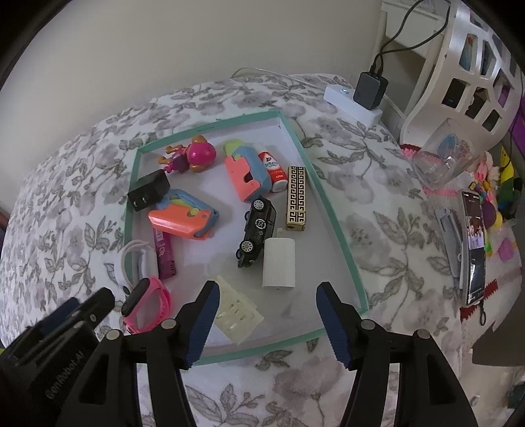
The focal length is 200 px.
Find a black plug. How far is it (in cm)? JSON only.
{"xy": [147, 190], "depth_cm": 19.4}
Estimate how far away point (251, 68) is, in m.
0.372
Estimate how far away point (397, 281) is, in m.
0.194
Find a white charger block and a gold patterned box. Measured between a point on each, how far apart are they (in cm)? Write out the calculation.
White charger block: at (278, 262), depth ≈ 16.5 cm
Gold patterned box: at (296, 199), depth ≈ 21.7 cm
Difference in the image plane ≈ 6.5 cm
Depth difference = 21.7 - 16.5 = 5.2 cm
Total distance = √(difference in the image plane² + depth difference²) = √(6.5² + 5.2²) = 8.3 cm
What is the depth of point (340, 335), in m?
0.074
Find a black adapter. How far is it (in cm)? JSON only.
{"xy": [369, 90], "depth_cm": 24.5}
